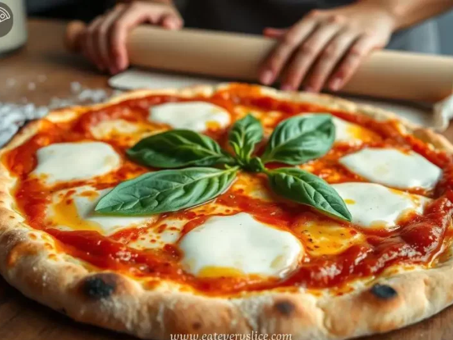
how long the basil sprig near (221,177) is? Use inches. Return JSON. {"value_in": 6.1}
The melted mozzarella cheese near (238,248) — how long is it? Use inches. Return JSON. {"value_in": 2.7}
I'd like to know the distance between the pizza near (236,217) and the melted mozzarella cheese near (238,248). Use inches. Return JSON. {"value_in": 1.2}
